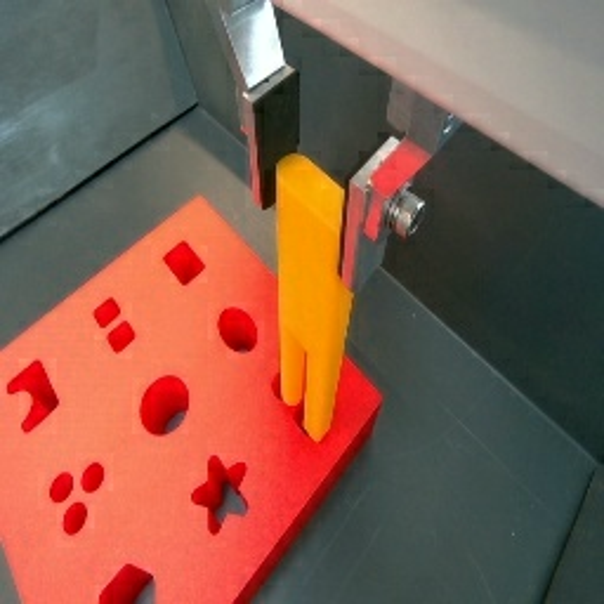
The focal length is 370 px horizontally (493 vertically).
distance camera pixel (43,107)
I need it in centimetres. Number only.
42.7
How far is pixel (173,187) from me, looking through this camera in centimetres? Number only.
44.2
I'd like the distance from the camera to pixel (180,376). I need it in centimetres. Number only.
27.7
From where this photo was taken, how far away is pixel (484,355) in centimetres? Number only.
33.4
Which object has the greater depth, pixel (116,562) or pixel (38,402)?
pixel (38,402)
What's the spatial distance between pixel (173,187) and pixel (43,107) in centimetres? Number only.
16.4
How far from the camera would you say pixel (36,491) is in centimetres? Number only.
24.1
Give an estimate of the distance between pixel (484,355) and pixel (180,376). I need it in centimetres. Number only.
26.6
